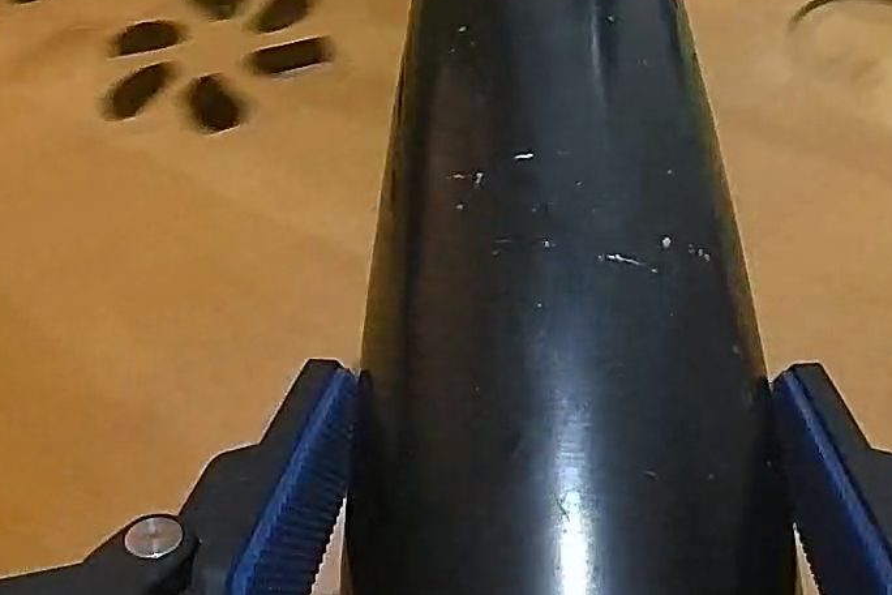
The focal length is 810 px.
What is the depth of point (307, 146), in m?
0.20
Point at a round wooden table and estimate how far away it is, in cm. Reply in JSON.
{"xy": [28, 256], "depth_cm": 17.6}
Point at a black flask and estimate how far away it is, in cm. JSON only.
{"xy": [577, 308], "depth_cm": 10.2}
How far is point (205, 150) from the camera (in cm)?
20.2
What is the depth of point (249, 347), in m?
0.16
